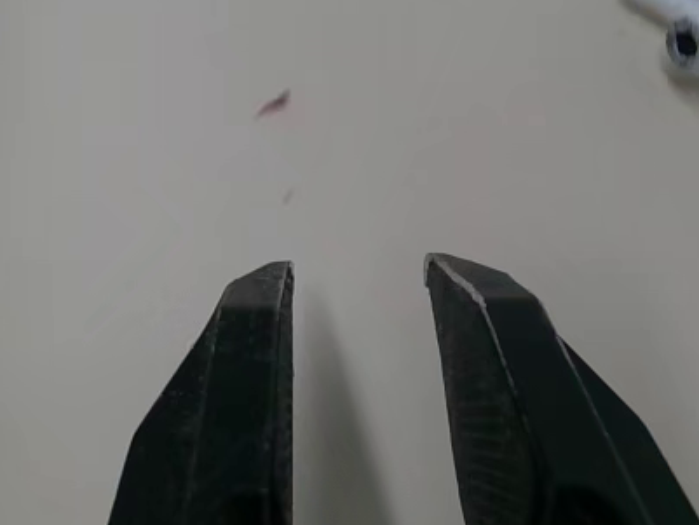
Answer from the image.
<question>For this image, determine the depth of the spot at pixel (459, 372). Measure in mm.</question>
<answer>84</answer>
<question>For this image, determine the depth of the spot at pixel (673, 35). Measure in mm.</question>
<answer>144</answer>
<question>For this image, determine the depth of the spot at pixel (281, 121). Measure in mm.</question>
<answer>142</answer>
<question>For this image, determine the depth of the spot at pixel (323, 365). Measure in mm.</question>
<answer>123</answer>
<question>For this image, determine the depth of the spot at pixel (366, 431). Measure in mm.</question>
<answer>119</answer>
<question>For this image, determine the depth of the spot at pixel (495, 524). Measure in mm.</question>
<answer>71</answer>
